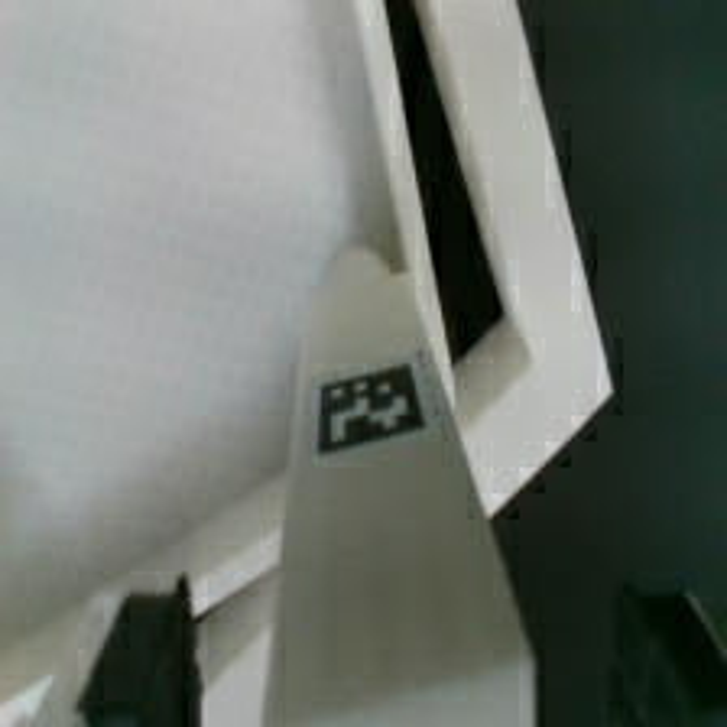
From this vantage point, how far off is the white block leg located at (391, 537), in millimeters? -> 76 millimeters.
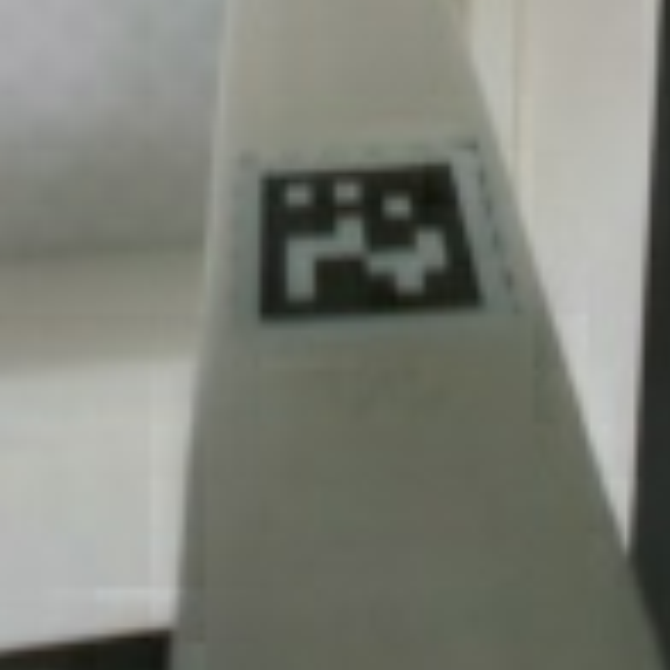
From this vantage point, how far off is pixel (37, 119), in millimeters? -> 183 millimeters.
